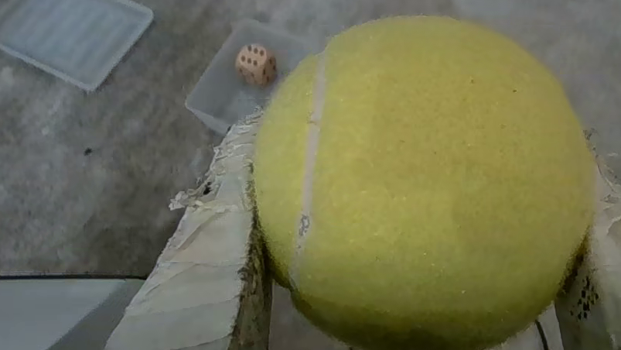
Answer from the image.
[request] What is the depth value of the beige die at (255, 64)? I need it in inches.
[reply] about 31.0 inches
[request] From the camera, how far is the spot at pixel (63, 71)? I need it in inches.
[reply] about 35.2 inches
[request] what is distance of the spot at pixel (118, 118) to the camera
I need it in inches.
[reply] about 33.3 inches
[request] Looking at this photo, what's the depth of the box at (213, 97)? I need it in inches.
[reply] about 32.8 inches
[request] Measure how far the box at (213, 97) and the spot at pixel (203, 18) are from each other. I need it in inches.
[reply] about 6.7 inches
